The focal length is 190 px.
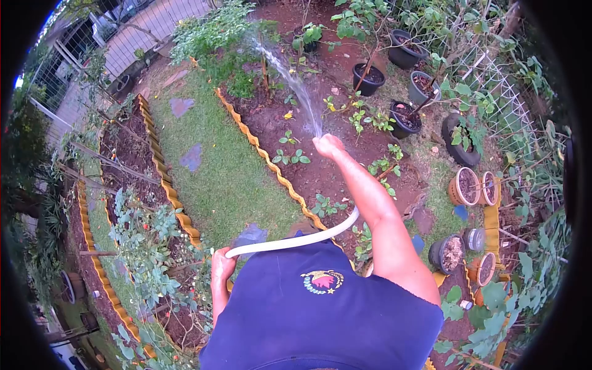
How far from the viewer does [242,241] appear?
1459 mm

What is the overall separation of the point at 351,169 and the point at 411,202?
1.340m

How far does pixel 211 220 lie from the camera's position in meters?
1.491

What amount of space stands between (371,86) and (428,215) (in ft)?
4.992

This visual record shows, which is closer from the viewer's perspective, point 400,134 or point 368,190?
point 368,190

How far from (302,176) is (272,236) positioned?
0.534m

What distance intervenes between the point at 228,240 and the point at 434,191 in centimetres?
206.4

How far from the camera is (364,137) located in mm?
1604

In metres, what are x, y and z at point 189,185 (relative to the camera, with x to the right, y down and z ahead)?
(-0.915, 0.034, 1.559)

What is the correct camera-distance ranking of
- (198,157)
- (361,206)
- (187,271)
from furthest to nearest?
(198,157), (187,271), (361,206)

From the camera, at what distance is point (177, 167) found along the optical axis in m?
1.618

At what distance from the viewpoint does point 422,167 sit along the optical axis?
1.679 metres

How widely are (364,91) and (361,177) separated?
1.900 metres

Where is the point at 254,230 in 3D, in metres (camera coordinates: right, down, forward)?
(-0.280, 0.393, 1.471)

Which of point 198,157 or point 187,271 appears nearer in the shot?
point 187,271

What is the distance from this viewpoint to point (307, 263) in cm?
34.6

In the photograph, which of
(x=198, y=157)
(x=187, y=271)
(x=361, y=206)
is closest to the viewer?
(x=361, y=206)

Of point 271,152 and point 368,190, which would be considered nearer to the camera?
point 368,190

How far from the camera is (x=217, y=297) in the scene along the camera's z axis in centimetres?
41.1

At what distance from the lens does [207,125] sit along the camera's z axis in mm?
1717

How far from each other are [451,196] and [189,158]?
9.032 feet

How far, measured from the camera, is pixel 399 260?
0.770ft

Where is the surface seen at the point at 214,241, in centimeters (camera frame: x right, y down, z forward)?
(-63.1, 50.6, 145.3)
